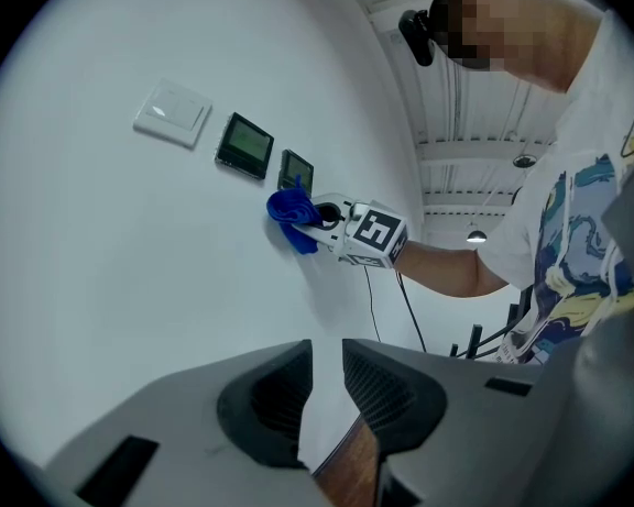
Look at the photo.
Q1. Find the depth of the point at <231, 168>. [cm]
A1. About 22.6 cm from the camera.

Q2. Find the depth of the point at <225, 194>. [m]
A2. Somewhere near 0.222 m.

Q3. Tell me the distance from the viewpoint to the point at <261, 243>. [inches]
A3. Around 10.9 in.

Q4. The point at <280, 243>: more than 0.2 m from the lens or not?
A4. Yes.

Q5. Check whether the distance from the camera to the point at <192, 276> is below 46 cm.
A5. Yes.

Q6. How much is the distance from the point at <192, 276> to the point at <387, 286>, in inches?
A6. Around 32.8 in, point to point.

